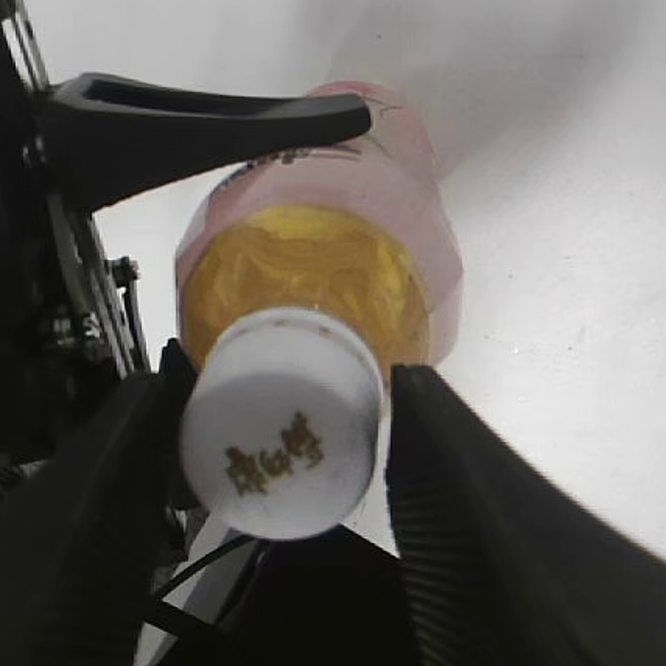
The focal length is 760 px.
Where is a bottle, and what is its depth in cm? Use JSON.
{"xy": [318, 268], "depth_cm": 15.3}
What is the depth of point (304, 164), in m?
0.171
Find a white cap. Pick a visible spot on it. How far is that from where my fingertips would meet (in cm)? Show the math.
Where the fingertips would meet: pixel (277, 424), depth ~ 12.1 cm
White cap: pixel (283, 413), depth ~ 11.3 cm
Forward = object depth - fingertip depth = 11.3 - 12.1 = -0.8 cm
Right of the fingertips ~ 0.1 cm
Down from the fingertips ~ -0.3 cm
Distance = sqrt(forward**2 + right**2 + down**2) = sqrt((-0.8)**2 + 0.1**2 + (-0.3)**2) = 0.9 cm
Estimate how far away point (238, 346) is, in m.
0.119
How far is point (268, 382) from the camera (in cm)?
11.2
